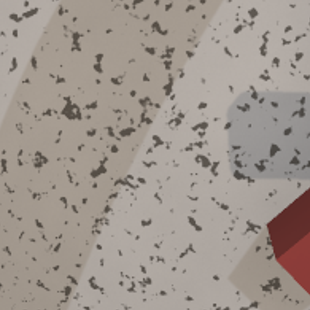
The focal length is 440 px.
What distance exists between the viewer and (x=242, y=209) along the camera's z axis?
0.16 m

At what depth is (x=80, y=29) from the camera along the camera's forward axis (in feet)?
0.50

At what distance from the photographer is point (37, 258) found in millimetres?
173

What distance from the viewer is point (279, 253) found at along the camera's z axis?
12.7cm
